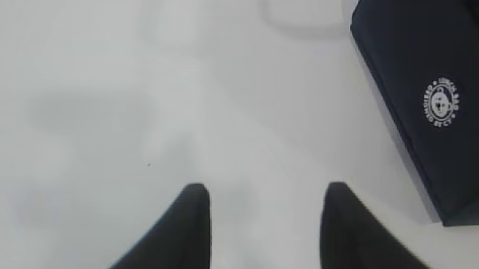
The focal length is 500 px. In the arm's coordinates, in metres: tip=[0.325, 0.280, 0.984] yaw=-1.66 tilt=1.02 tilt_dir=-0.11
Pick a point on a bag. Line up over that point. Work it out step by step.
Bag: pixel (467, 21)
Where the gripper would land: below the image
Offset right in the image ≈ 0.127 m
Offset up in the image ≈ 0.172 m
Image right, in the arm's axes = (cos(yaw), sin(yaw)) = (cos(-1.66), sin(-1.66)) = (-0.089, -0.996)
Image up, in the arm's axes = (-sin(yaw), cos(yaw)) = (0.996, -0.089)
Move = offset right × image right + offset up × image up = 0.127 × (-0.089, -0.996) + 0.172 × (0.996, -0.089) = (0.160, -0.142) m
Goal = tip + move = (0.325, 0.280) + (0.160, -0.142) = (0.485, 0.138) m
Length of the move = √(0.160² + (-0.142)²) = 0.214 m
Lined up before the move (within 0.02 m)? 0.214 ≥ 0.02, so no
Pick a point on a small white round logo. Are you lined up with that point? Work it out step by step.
Small white round logo: pixel (440, 95)
Where the gripper would land: below the image
Offset right in the image ≈ 0.127 m
Offset up in the image ≈ 0.157 m
Image right, in the arm's axes = (cos(yaw), sin(yaw)) = (cos(-1.66), sin(-1.66)) = (-0.089, -0.996)
Image up, in the arm's axes = (-sin(yaw), cos(yaw)) = (0.996, -0.089)
Move = offset right × image right + offset up × image up = 0.127 × (-0.089, -0.996) + 0.157 × (0.996, -0.089) = (0.145, -0.140) m
Goal = tip + move = (0.325, 0.280) + (0.145, -0.140) = (0.470, 0.140) m
Length of the move = √(0.145² + (-0.140)²) = 0.202 m
Lined up (within 0.02 m)? 0.202 ≥ 0.02, so no
